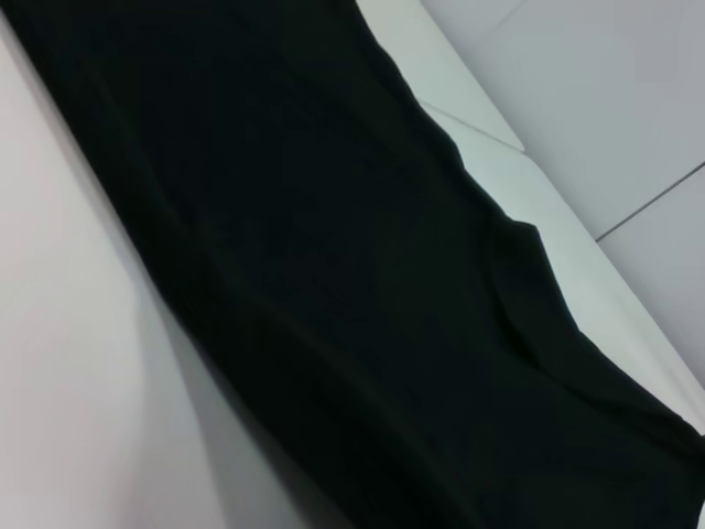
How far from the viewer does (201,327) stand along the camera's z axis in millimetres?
292

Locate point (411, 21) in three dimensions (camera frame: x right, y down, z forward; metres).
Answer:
(0.098, -0.365, 0.998)

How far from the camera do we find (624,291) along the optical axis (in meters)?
0.91

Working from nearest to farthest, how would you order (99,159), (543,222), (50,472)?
(50,472) < (99,159) < (543,222)

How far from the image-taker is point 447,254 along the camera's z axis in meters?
0.52

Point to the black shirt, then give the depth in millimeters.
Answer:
(310, 266), 382 millimeters

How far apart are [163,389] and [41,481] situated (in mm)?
61

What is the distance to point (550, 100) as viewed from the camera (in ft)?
3.40

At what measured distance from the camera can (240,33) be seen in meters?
0.51

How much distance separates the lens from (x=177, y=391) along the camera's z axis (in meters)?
0.26

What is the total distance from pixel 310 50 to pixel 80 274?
1.257ft

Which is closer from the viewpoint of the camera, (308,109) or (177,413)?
(177,413)

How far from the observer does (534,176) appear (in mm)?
959

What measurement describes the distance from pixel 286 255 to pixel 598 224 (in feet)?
2.42

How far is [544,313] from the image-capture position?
1.862 ft

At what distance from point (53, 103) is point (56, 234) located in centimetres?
8.5

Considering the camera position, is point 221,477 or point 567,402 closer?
point 221,477

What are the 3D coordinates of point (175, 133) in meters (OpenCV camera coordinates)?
(-0.093, -0.075, 0.373)
